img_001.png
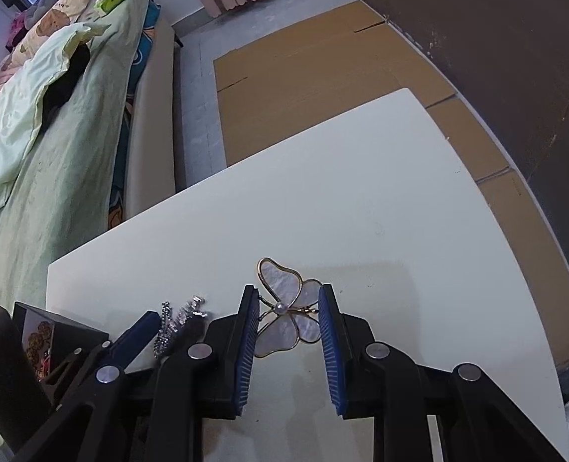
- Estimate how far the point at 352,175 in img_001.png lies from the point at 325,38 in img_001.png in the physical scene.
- My estimate is 1.002 m.
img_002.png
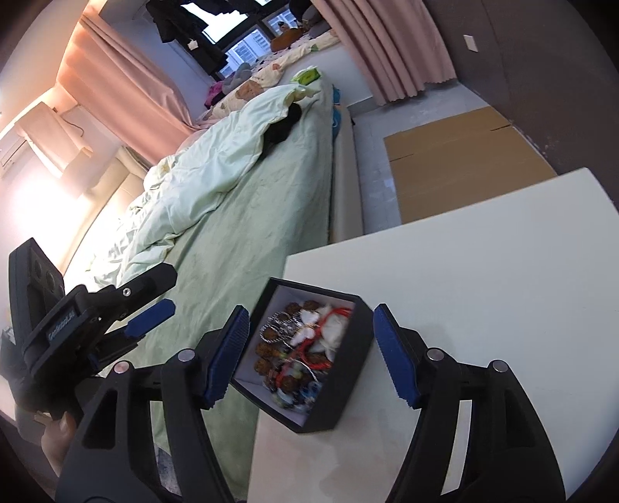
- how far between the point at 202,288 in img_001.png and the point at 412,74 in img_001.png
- Straight line: 0.857 m.
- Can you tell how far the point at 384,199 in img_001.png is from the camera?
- The camera is 0.191 m from the point at 384,199 in img_001.png.
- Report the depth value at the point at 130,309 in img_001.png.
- 0.237 m from the camera.
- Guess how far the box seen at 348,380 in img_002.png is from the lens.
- About 0.174 m from the camera.
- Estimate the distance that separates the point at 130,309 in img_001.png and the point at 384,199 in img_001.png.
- My estimate is 0.223 m.
